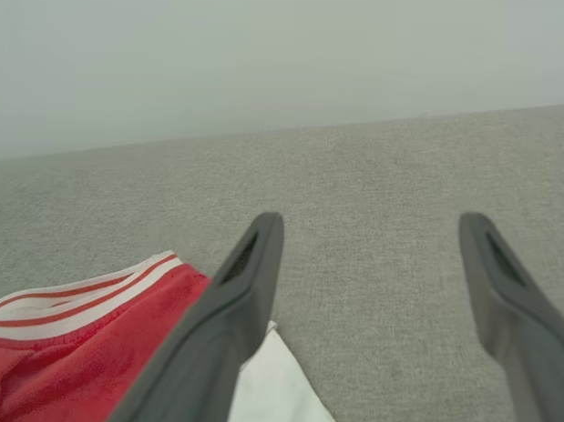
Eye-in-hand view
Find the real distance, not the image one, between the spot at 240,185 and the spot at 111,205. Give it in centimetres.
Roughly 11.4cm
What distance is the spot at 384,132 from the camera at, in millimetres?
Roughly 434mm
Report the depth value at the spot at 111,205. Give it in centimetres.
Roughly 41.9cm
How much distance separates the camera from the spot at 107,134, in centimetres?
Roughly 73.5cm
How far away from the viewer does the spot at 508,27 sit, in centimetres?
Roughly 51.6cm
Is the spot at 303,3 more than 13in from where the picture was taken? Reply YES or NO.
YES
